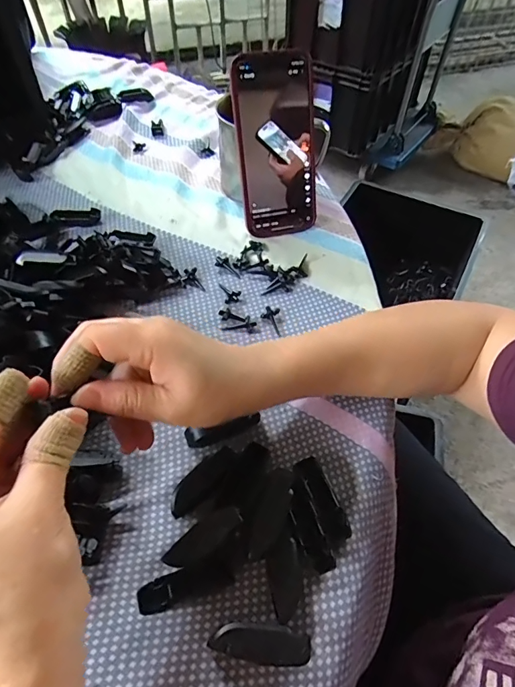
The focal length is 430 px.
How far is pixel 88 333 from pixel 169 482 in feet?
0.418

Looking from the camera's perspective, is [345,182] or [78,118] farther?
[345,182]

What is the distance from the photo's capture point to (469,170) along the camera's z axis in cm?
205.2

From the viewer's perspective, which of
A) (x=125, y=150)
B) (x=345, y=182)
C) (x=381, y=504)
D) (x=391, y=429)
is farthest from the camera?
(x=345, y=182)

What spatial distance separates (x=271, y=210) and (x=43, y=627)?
38.2cm

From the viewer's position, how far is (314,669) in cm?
23.7

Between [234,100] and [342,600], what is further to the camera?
[234,100]

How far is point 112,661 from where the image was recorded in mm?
236

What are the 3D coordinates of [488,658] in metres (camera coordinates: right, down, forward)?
(0.135, 0.184, 0.249)

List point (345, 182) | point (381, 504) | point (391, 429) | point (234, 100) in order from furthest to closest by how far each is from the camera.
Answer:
point (345, 182) → point (234, 100) → point (391, 429) → point (381, 504)

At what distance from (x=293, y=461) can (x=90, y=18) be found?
259.2 cm

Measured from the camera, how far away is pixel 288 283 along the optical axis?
0.410 metres

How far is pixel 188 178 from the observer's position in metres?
0.517

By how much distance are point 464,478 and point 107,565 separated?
109.7 cm

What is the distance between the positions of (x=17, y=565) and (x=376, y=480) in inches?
8.71

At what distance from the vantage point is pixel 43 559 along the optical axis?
0.176 meters

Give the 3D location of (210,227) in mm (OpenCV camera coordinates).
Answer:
(-51, -124, 455)

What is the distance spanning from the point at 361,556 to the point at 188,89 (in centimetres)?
67.4

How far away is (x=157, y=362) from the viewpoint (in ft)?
0.755

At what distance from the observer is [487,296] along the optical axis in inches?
61.87

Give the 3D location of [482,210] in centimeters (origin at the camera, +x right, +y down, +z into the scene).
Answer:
(98.3, -57.9, 186.2)

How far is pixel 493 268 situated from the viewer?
162.3 cm
